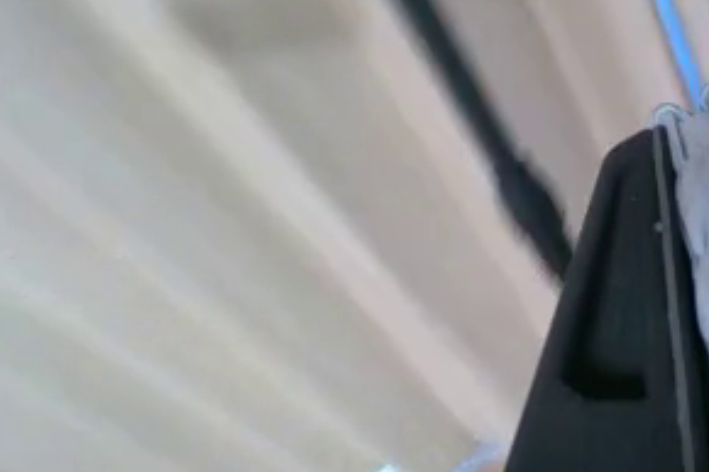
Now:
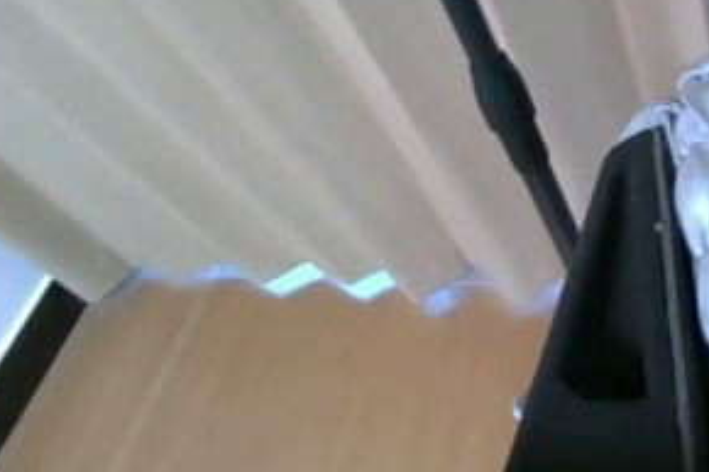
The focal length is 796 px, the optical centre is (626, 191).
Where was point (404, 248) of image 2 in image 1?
[404, 438]
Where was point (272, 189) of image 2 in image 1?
[252, 405]
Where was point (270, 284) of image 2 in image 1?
out of view
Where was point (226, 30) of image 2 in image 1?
[186, 241]
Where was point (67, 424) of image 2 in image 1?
out of view
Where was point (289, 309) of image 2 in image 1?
out of view
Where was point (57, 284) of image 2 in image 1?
out of view
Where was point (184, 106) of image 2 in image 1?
[147, 335]
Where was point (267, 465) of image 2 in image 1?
out of view
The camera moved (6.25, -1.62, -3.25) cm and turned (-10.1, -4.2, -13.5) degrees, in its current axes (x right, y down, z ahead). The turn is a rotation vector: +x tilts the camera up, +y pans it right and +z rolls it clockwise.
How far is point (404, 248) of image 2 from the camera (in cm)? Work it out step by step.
Match in image 1: (404, 438)
Lens distortion: small
Without the rotation = (404, 438) rotated by (10.1, 4.2, 13.5) degrees = (439, 240)
Disparity in x = 439 - 404 = 35 px
Pixels from centre = 439 - 626 = -187 px
Depth = (focal length * move right - pixels from centre * move ahead) / disparity = (796 * 6.25 - (-187) * (-3.25)) / 35 = (4975 - 607.75) / 35 = 4367.25 / 35 = 124.8 cm
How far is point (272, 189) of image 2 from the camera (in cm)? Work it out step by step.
Match in image 1: (252, 405)
Lens distortion: small
Without the rotation = (252, 405) rotated by (10.1, 4.2, 13.5) degrees = (306, 176)
Disparity in x = 306 - 272 = 34 px
Pixels from centre = 306 - 626 = -320 px
Depth = (focal length * move right - pixels from centre * move ahead) / disparity = (796 * 6.25 - (-320) * (-3.25)) / 34 = (4975 - 1040) / 34 = 3935 / 34 = 115.7 cm
